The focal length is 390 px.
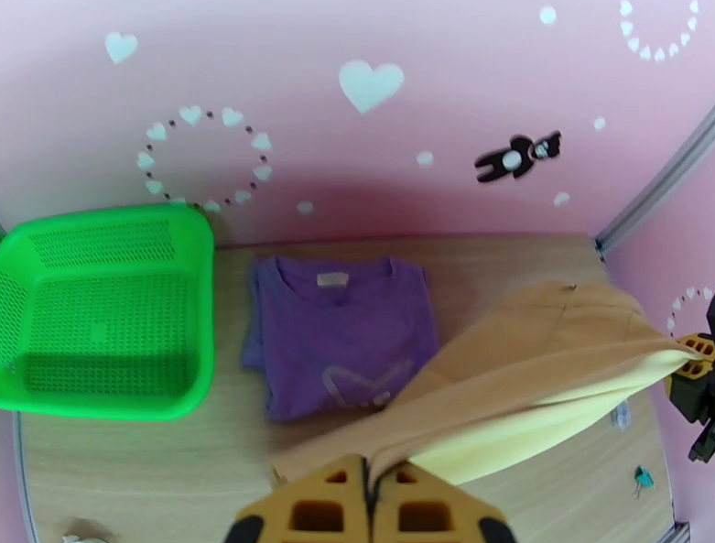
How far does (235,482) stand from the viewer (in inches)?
15.22

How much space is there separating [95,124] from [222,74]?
155 millimetres

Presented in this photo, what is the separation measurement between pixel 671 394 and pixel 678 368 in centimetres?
2.5

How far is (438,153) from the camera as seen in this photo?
478 millimetres

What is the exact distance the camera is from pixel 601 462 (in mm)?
481

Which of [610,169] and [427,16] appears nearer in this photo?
[427,16]

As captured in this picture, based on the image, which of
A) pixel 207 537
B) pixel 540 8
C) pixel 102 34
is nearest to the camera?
pixel 102 34

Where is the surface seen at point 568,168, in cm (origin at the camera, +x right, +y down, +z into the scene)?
(34.4, -17.1, 54.1)

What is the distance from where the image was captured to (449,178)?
0.523 m

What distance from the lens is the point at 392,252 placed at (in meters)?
0.599

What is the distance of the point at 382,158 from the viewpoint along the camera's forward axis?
46.9 cm

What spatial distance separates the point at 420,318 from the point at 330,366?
14.8 centimetres

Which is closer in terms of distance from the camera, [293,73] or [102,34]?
[102,34]

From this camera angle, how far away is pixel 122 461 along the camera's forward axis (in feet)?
1.180

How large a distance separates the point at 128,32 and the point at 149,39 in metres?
0.025

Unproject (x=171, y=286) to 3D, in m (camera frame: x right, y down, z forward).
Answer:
(-0.257, 0.019, 0.487)

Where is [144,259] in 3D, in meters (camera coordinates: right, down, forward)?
(-0.302, -0.018, 0.481)

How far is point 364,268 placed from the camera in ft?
1.798

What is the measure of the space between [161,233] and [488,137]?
0.449 metres

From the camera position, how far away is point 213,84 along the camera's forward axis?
327mm

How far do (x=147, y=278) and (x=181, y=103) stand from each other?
26.3 cm

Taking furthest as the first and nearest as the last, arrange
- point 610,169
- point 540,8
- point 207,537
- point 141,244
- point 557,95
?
point 610,169 > point 141,244 > point 557,95 > point 207,537 > point 540,8

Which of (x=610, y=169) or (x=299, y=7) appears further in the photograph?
(x=610, y=169)
